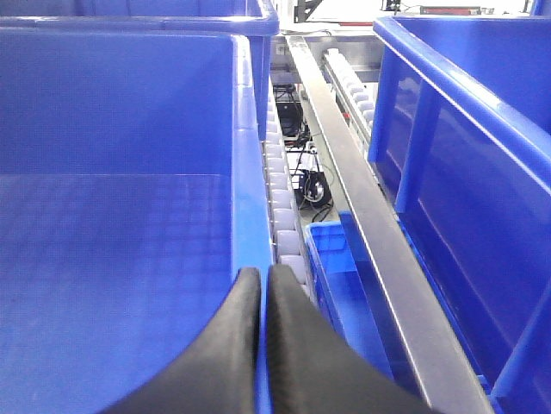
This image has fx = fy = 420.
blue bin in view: yes
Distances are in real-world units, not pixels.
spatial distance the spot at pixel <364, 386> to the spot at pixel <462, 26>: 18.8 inches
